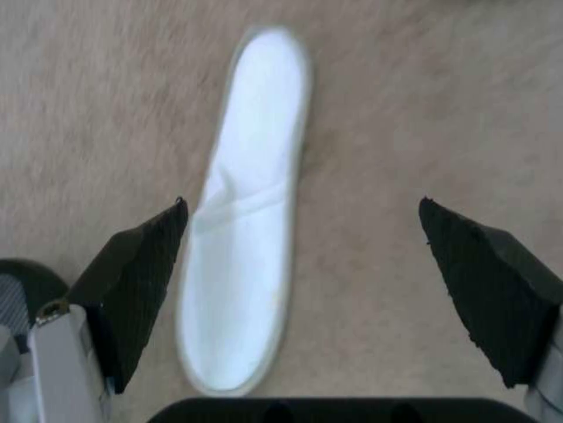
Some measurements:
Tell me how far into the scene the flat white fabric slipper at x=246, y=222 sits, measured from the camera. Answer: I'd say 25.1 cm.
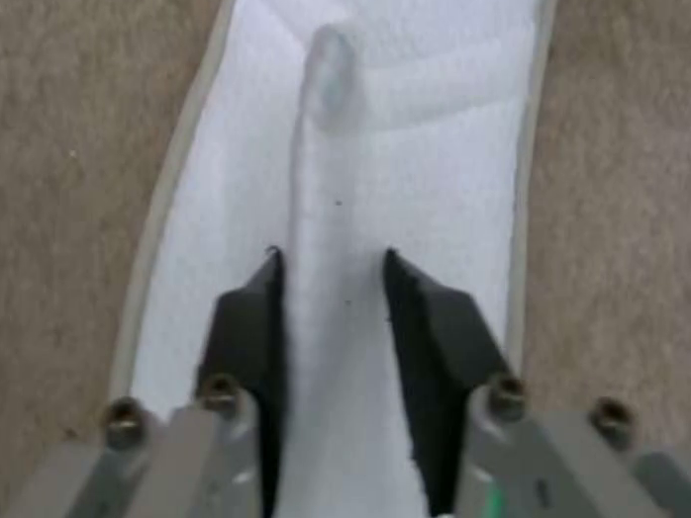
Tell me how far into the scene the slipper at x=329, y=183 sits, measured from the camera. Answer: I'd say 14.2 cm.
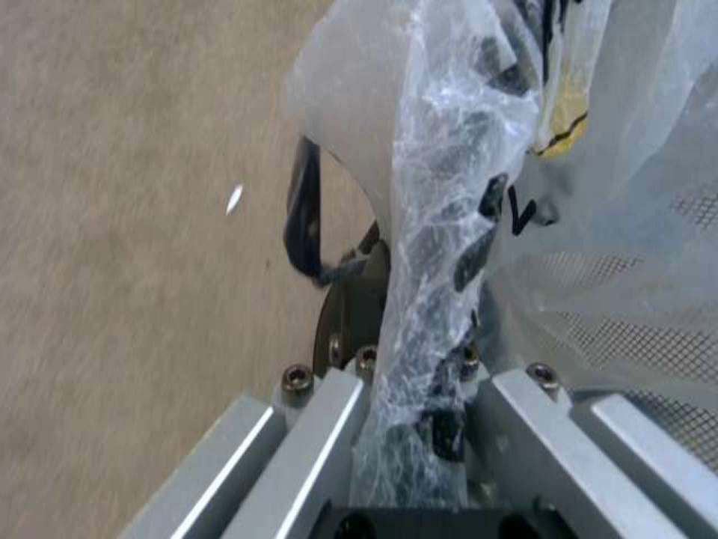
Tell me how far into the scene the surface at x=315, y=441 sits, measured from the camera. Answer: I'd say 7.6 cm.
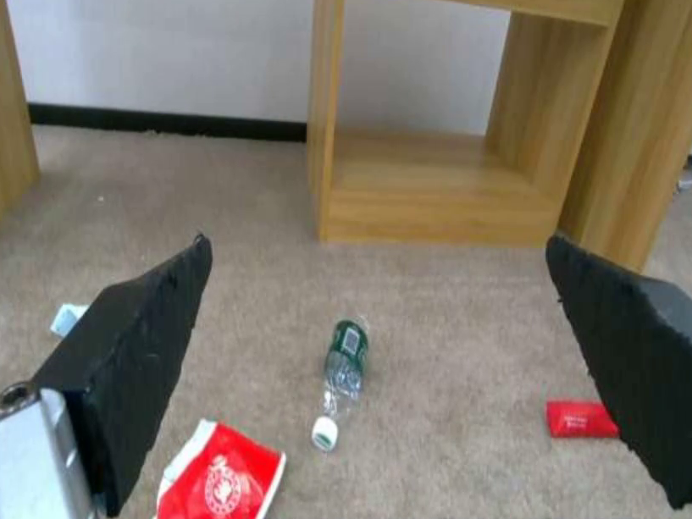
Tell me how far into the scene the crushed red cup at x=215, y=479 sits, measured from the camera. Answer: I'd say 43.1 cm.
